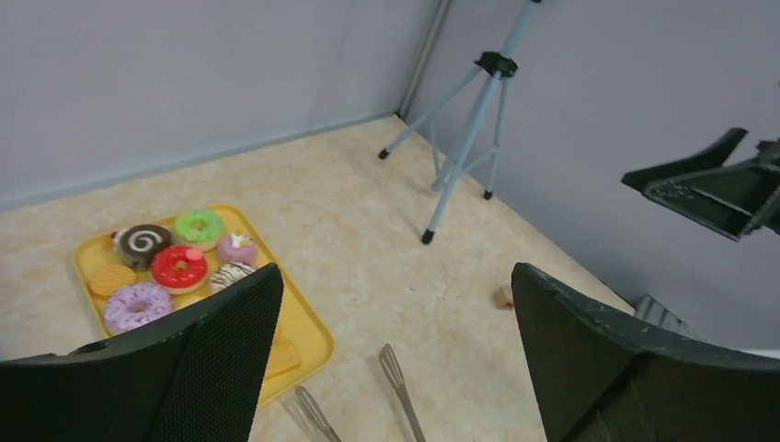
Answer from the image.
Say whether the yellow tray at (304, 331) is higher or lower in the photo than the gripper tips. Lower
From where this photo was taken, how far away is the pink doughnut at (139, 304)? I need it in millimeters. 454mm
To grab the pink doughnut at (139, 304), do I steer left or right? Left
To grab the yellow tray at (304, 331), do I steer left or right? Left
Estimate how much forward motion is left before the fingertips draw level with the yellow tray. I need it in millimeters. 147mm
